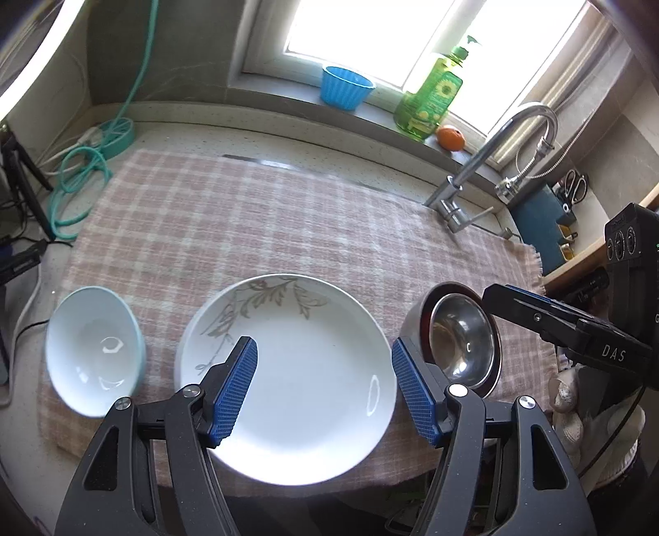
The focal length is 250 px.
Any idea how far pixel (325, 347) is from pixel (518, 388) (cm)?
About 39.7 cm
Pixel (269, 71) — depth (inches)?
About 16.5 in
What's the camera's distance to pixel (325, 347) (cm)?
About 23.3 cm
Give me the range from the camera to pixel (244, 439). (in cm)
About 16.4 cm
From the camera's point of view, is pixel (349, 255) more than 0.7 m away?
No
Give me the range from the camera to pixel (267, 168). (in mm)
About 358 mm
